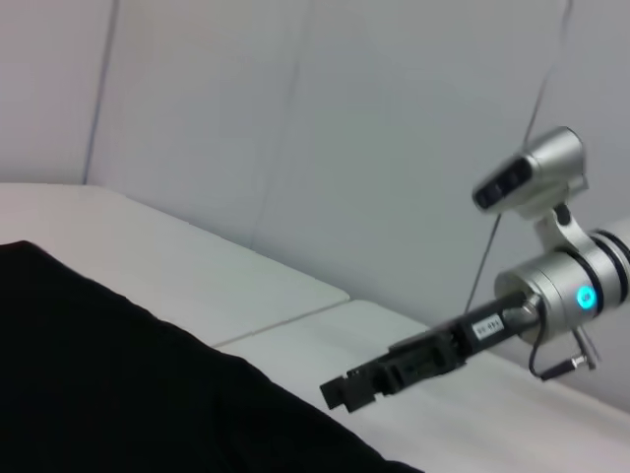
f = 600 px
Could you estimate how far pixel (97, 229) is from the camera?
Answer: Around 35.8 inches
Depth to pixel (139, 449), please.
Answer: Around 16.7 inches
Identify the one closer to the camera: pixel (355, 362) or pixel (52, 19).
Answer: Pixel (355, 362)
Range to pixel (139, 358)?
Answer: Around 21.6 inches
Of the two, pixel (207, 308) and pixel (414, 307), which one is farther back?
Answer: Pixel (414, 307)
